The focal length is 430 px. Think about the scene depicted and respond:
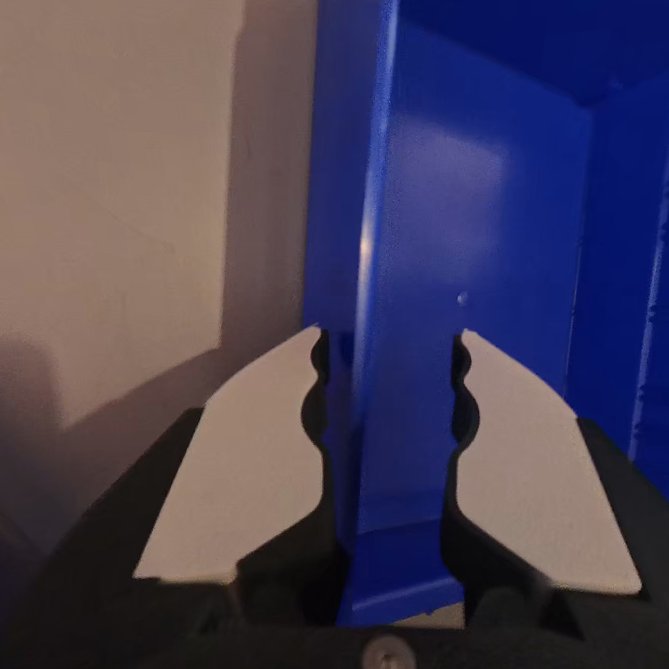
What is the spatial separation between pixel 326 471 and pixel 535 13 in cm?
23.6

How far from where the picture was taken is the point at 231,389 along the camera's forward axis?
10.1 centimetres

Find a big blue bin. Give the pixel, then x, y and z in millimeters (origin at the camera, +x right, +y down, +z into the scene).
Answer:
(519, 186), at (112, -86, 251)

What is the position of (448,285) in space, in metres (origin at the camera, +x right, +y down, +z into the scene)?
(0.066, -0.026, 0.239)

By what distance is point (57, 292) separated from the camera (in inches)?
7.12

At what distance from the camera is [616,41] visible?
0.697 feet

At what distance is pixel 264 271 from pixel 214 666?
172 millimetres

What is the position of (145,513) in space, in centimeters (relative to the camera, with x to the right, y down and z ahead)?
(-3.0, 3.0, 7.3)

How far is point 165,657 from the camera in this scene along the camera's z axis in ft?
0.163

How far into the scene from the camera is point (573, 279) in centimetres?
27.2

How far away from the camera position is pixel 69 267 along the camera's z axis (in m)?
0.182

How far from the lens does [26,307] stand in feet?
0.584

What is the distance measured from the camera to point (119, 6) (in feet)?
0.601

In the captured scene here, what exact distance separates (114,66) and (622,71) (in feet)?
0.824

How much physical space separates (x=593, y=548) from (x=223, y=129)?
199 millimetres
